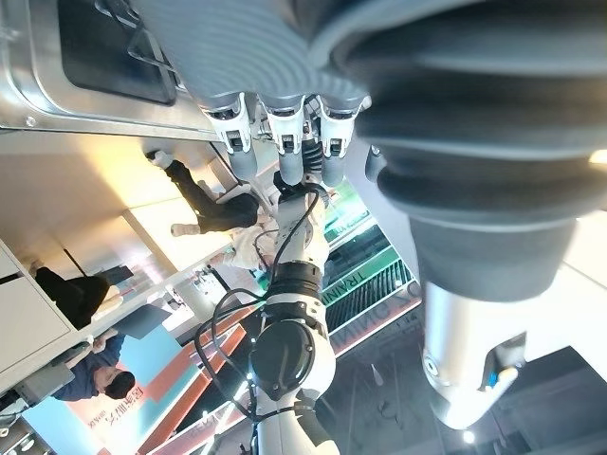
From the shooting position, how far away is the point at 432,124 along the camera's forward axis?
60mm

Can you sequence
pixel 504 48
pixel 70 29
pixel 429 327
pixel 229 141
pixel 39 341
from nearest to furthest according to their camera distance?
pixel 504 48, pixel 429 327, pixel 229 141, pixel 70 29, pixel 39 341

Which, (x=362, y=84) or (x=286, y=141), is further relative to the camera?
(x=286, y=141)

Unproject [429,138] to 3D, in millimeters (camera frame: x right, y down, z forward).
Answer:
(25, -22, 62)

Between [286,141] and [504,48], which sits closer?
[504,48]

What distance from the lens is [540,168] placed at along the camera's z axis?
62mm

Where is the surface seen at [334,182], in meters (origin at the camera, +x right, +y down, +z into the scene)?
(0.014, -0.037, 0.178)

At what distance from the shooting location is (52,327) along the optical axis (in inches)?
43.24

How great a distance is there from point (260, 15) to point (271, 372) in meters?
0.264

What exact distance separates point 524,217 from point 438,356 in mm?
77

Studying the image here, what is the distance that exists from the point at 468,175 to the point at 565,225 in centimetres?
2.5

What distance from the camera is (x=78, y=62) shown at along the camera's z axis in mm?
273

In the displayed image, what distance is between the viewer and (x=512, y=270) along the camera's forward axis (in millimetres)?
80

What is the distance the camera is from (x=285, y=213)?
39.9 cm

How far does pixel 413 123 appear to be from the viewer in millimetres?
62

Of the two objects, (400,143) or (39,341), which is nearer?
(400,143)

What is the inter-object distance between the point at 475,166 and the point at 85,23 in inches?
14.73

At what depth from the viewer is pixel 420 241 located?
91mm

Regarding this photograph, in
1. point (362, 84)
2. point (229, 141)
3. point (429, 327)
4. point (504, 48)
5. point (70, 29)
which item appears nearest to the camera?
point (504, 48)

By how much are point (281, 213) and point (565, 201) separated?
0.355 metres

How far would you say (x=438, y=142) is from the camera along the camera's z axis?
0.061 meters

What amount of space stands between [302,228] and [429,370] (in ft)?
0.866

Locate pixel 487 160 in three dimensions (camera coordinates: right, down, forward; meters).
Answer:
(0.038, -0.018, 0.064)
